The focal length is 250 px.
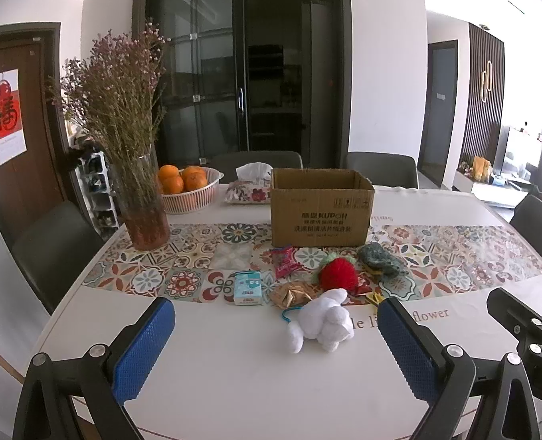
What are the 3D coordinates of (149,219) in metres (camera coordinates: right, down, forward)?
(-0.313, -0.003, 0.578)

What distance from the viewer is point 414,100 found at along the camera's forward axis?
1422 mm

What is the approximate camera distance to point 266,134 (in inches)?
76.26

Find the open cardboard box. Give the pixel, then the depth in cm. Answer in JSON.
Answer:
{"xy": [321, 208], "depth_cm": 53.5}

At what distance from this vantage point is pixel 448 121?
2680 millimetres

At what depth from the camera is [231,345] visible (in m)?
0.369

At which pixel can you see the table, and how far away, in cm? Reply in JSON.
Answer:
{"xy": [239, 397], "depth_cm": 28.7}

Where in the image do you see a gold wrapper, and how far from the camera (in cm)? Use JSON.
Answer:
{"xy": [293, 294], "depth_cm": 42.6}

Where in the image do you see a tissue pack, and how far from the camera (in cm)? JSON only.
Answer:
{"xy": [248, 287], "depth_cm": 45.0}

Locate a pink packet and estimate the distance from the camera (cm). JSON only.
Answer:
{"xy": [285, 264], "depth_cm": 51.7}

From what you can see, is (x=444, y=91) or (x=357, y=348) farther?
(x=444, y=91)

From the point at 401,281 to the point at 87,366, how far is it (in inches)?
21.84

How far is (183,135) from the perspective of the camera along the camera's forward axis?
70.79 inches

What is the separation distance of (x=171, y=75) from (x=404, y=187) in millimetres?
1765

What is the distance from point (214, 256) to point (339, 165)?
4.760 ft

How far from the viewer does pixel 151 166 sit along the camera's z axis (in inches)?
21.66

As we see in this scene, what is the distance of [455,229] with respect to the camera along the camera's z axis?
0.643 metres

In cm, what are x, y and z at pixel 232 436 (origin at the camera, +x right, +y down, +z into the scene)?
(-5.4, 29.1, 23.2)

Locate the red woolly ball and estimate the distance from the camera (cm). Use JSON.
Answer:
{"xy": [339, 275], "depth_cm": 43.9}

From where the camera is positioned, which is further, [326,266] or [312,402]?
[326,266]

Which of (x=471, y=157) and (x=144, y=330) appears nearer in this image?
(x=144, y=330)

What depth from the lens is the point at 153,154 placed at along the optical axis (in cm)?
55.6

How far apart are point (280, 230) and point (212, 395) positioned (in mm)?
383
